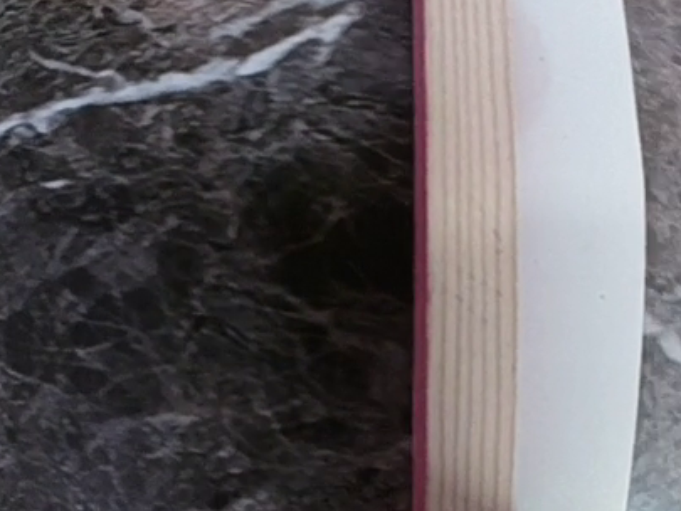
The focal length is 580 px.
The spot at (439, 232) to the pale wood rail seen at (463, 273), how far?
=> 0.8 centimeters
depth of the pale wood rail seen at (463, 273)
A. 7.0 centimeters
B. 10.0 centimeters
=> B
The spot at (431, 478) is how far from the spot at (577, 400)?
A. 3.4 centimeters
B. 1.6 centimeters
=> A
